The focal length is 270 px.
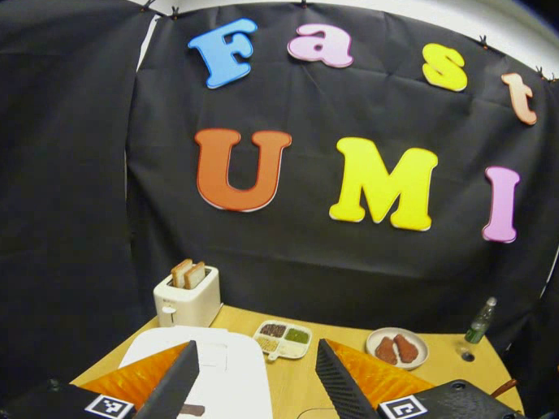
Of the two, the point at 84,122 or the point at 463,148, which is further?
the point at 463,148

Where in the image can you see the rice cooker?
(214, 396)

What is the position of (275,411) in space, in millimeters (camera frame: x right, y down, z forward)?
(0, 451, 367)

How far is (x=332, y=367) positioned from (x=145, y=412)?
94 millimetres

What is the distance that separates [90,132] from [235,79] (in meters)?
0.522

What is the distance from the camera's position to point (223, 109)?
0.805 metres

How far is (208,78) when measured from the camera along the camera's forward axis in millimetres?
790

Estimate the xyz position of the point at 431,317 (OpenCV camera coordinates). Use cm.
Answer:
(57.5, 43.5, 77.0)

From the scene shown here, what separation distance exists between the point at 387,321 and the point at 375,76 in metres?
0.961

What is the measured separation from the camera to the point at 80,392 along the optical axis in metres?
0.050

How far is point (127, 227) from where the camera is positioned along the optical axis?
0.839 m

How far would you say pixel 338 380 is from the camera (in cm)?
9.8

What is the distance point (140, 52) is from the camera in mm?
737

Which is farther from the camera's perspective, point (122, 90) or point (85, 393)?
point (122, 90)

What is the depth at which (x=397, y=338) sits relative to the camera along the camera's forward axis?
621 mm

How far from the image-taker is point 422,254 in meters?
0.761

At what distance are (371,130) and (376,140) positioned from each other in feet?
0.126
